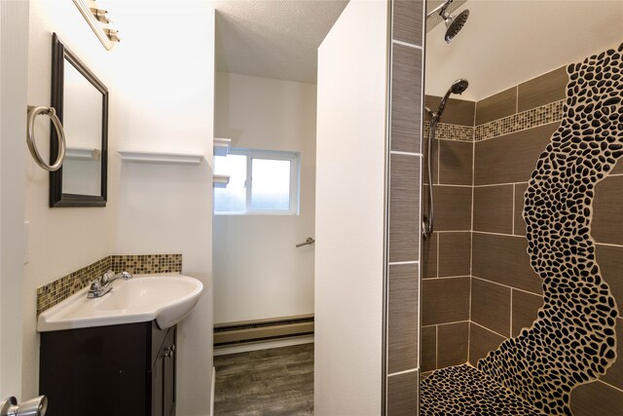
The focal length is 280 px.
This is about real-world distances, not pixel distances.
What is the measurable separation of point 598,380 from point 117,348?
2092 mm

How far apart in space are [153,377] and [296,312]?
187 cm

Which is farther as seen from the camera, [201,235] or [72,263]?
[201,235]

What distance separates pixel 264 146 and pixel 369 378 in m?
2.31

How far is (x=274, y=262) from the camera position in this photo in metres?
2.88

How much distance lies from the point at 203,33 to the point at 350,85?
4.11ft

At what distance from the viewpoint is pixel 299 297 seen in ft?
9.70

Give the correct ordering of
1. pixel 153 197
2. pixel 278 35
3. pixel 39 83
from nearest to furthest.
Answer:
pixel 39 83 → pixel 153 197 → pixel 278 35

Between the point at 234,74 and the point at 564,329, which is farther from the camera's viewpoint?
the point at 234,74

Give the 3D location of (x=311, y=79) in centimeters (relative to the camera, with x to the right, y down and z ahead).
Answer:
(0, -130, 289)

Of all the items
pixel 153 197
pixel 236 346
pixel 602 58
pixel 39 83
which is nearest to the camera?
pixel 39 83

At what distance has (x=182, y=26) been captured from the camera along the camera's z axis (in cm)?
180

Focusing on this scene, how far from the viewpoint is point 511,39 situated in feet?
5.24

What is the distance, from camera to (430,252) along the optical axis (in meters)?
1.83

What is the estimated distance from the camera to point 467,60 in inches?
71.5

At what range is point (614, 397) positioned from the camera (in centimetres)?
123

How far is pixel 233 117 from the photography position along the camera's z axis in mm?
2738

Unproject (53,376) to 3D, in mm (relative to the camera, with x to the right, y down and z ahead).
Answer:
(-985, 642, 1085)

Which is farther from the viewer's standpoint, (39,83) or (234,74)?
(234,74)

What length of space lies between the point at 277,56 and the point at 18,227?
2403mm

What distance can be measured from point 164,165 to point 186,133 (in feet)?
0.80

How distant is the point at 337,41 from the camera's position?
1.31 meters

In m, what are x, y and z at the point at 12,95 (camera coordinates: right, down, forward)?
(-0.50, -0.19, 0.47)
